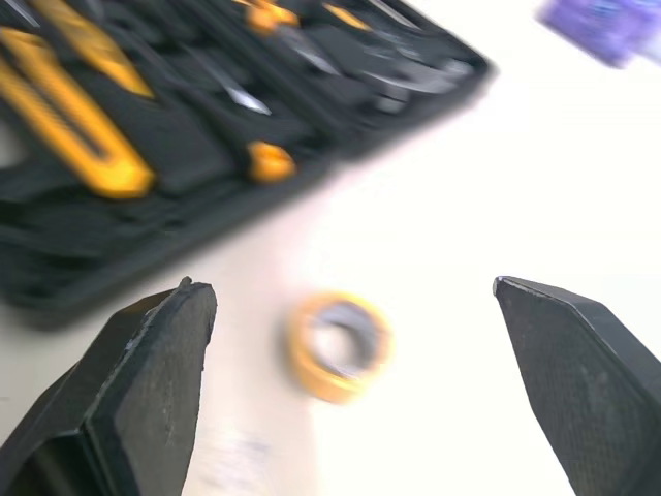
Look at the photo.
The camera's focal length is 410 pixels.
Prompt: how far away is the spot at pixel (281,402) from the camera in this shot
Response: Somewhere near 163 mm.

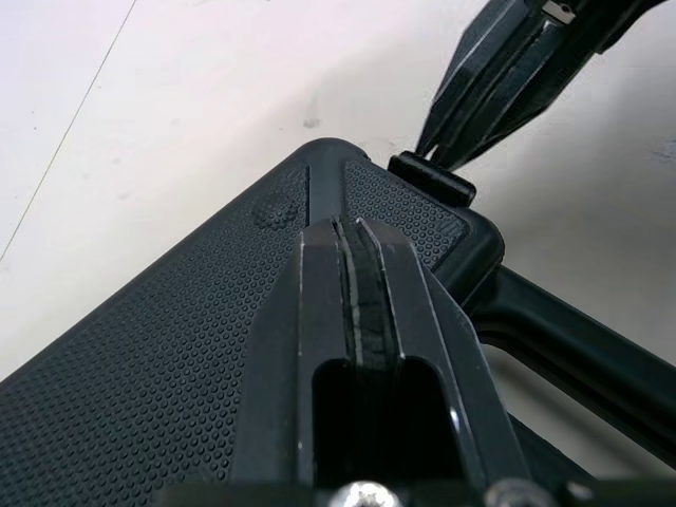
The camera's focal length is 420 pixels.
Prompt: how far away is the spot at pixel (612,30) from the camera in this shot
Response: Somewhere near 121 mm.

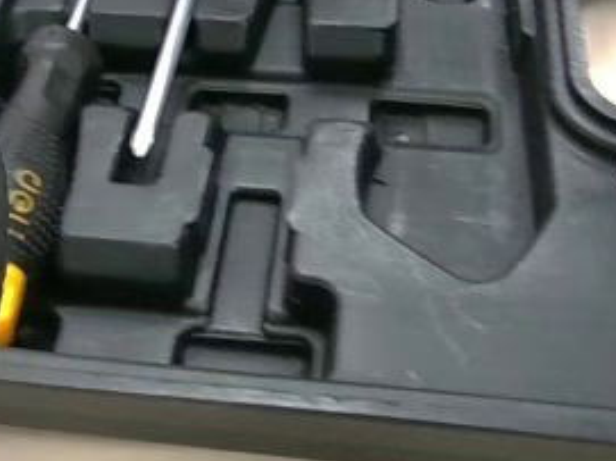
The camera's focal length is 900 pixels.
Prompt: how far away is the spot at pixel (151,253) from the camera in this shot
Response: Somewhere near 182 mm.

